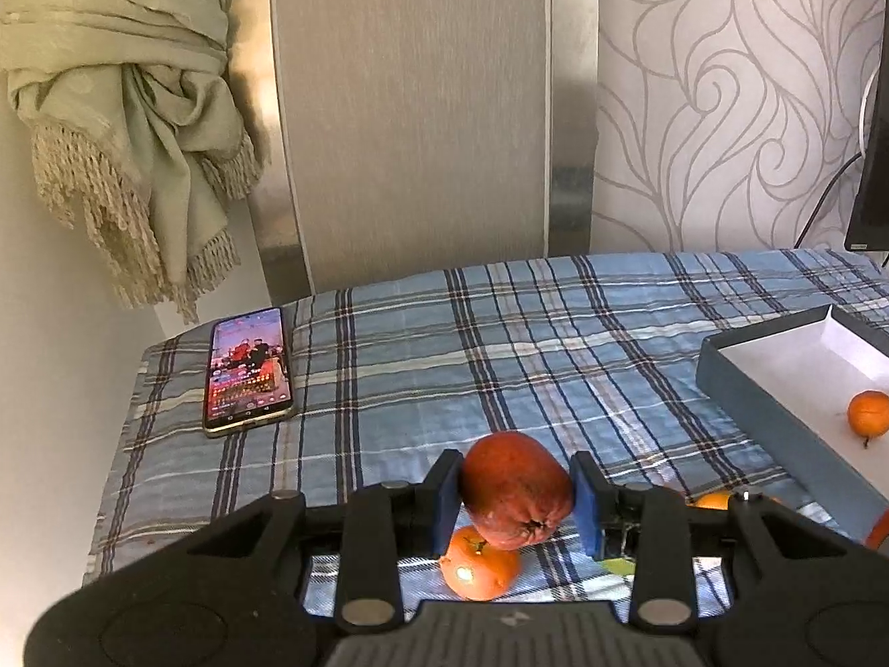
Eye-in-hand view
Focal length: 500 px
Operator: distance from camera to the phone? A rough figure will do.
Robot: 15 inches.
Operator: Work out how far the plaid cloth is from the camera's viewpoint. A rough figure will do.
Robot: 16 inches.
Operator: From where this photo was taken, how far away is the wrinkled reddish-orange fruit seen at (516, 489)? A rough figure will do.
Robot: 5 inches.
Operator: Check whether the wrinkled reddish-orange fruit seen at (516, 489) measures more than 3 inches from side to side. True or false?
Robot: False.
